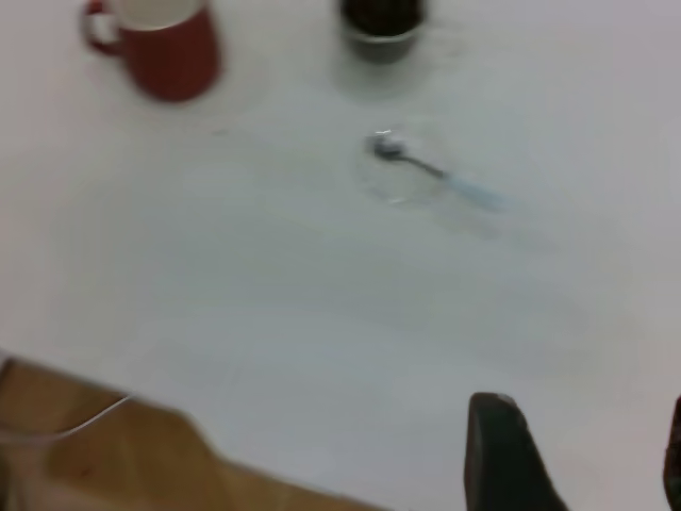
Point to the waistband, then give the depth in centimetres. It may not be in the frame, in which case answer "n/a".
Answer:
n/a
Is there a red cup in this image? (yes/no)
Answer:
Yes.
Give a pixel on a spoon, and its distance along the optical axis in centimetres. It may not be in the frame, in which case answer "n/a".
Answer:
(427,167), 57 centimeters
Any coffee cup in view? (yes/no)
Answer:
Yes.
